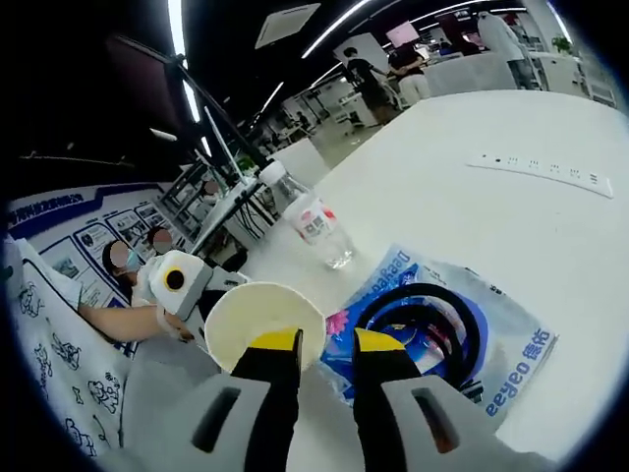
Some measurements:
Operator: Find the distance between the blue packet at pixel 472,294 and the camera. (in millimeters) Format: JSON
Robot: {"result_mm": 153}
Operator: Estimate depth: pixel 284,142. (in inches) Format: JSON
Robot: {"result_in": 188.5}
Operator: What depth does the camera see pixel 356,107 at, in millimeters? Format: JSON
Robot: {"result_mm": 3397}
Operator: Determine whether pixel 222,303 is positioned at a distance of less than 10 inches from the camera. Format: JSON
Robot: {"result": true}
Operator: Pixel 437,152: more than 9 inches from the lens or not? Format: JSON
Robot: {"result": true}
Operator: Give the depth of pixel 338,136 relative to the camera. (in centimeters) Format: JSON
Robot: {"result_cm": 422.7}
